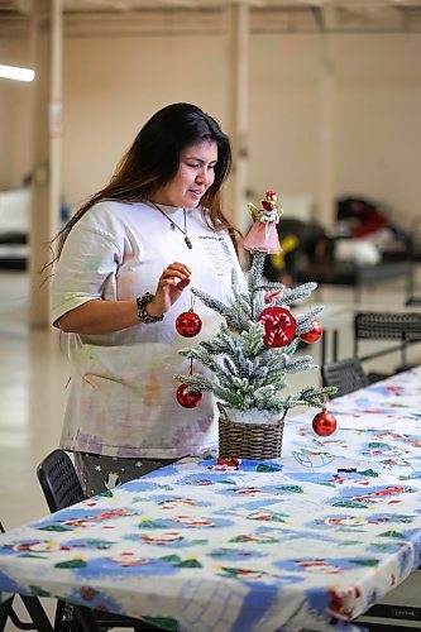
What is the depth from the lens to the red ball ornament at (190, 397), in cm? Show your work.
Edge pixels: (176, 390), (201, 401)
Real size parallel to the image plane ≈ 7.8 cm
Apparent size = √((201 - 176)² + (401 - 390)²) = 27 px
Focal length ≈ 1760 px
Depth = focal length × real size / apparent size = 1760 × 7.8 / 27 = 508.4 cm
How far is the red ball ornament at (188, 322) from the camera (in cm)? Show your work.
Edge pixels: (189, 309), (189, 337)
Real size parallel to the image plane ≈ 7.9 cm
Apparent size = 337 - 309 = 28 px
Depth = focal length × real size / apparent size = 1760 × 7.9 / 28 = 496.6 cm
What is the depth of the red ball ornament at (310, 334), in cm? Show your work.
Edge pixels: (320, 323), (302, 342)
Real size parallel to the image plane ≈ 7.2 cm
Apparent size = √((320 - 302)² + (342 - 323)²) = 26 px
Depth = focal length × real size / apparent size = 1760 × 7.2 / 26 = 487.4 cm
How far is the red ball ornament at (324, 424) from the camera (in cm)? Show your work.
Edge pixels: (324, 409), (324, 437)
Real size parallel to the image plane ≈ 8.2 cm
Apparent size = 437 - 409 = 28 px
Depth = focal length × real size / apparent size = 1760 × 8.2 / 28 = 515.4 cm
